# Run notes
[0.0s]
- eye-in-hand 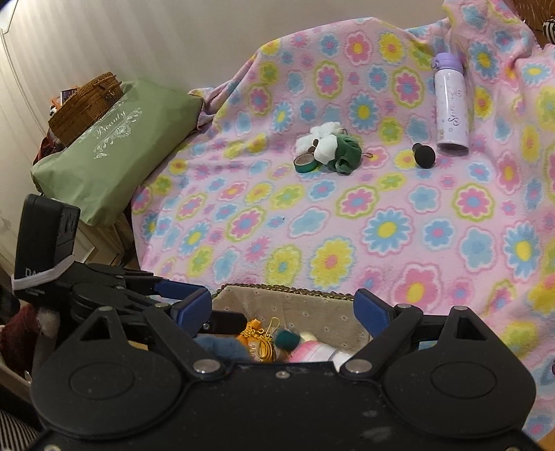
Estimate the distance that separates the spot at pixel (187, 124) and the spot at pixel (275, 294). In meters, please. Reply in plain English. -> Going straight from the spot at pixel (187, 124) to the spot at pixel (275, 294) covers 0.560 metres.
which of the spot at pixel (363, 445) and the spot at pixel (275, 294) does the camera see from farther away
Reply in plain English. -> Out of the spot at pixel (363, 445) and the spot at pixel (275, 294), the one further from the camera is the spot at pixel (275, 294).
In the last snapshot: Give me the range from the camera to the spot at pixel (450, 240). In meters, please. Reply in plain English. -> The photo places the spot at pixel (450, 240) at a depth of 0.267 metres.
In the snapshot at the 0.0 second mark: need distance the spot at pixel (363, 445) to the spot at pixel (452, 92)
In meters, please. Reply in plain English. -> Taking depth into account, the spot at pixel (363, 445) and the spot at pixel (452, 92) are 0.497 metres apart.
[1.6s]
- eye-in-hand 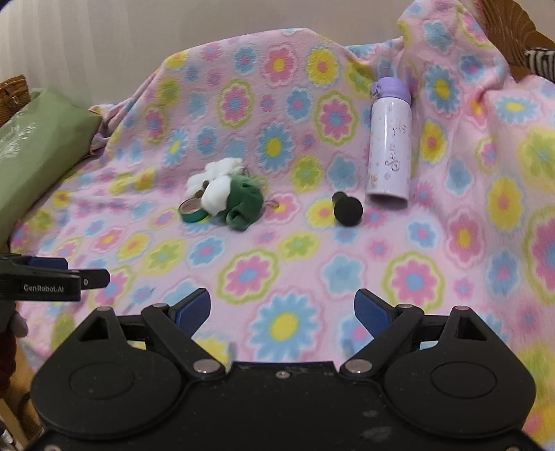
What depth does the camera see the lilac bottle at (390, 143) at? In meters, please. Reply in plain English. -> The distance between the lens and the lilac bottle at (390, 143) is 0.315 metres.
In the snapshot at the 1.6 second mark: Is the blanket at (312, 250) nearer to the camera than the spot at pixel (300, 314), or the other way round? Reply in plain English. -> Of the spot at pixel (300, 314) and the blanket at (312, 250), the shallower in depth is the spot at pixel (300, 314).
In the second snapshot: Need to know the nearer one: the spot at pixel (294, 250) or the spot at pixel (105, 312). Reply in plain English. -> The spot at pixel (294, 250) and the spot at pixel (105, 312) differ in depth, and the closer of them is the spot at pixel (105, 312).
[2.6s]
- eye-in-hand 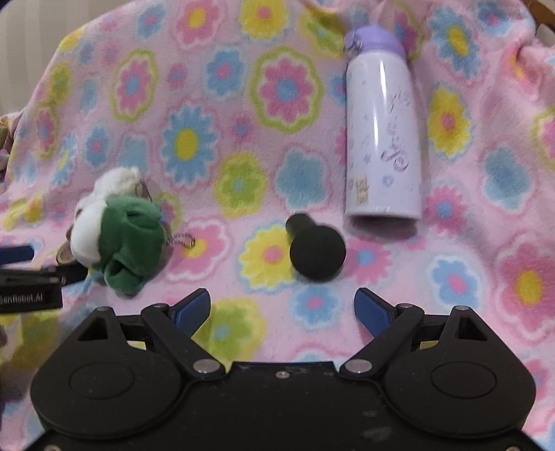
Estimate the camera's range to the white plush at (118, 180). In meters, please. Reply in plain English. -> The distance between the lens and the white plush at (118, 180) is 0.192 metres.
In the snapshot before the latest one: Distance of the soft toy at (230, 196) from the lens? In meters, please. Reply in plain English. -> The depth at the soft toy at (230, 196) is 0.334 metres.
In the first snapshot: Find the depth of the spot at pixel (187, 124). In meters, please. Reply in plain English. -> From where the picture was taken, the spot at pixel (187, 124) is about 0.645 metres away.
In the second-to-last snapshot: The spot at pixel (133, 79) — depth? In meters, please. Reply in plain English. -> The depth at the spot at pixel (133, 79) is 0.439 metres.
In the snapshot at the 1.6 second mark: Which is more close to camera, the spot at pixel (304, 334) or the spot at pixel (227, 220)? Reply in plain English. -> Between the spot at pixel (304, 334) and the spot at pixel (227, 220), the one closer to the camera is the spot at pixel (304, 334).
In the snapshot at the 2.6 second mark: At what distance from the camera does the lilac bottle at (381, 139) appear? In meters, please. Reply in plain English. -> In camera coordinates, the lilac bottle at (381, 139) has a depth of 0.173 metres.
